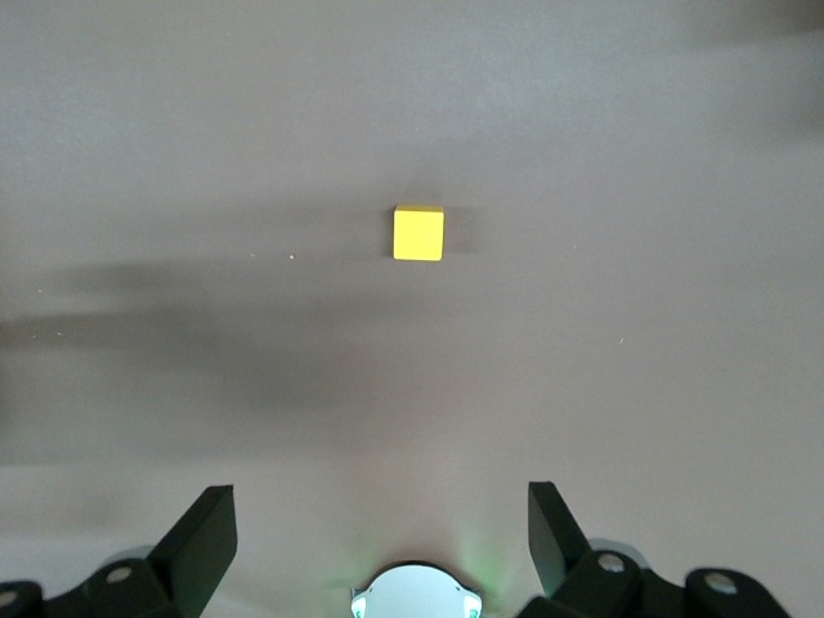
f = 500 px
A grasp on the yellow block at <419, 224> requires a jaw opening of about 0.049 m.
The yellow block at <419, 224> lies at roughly 0.498 m from the camera.
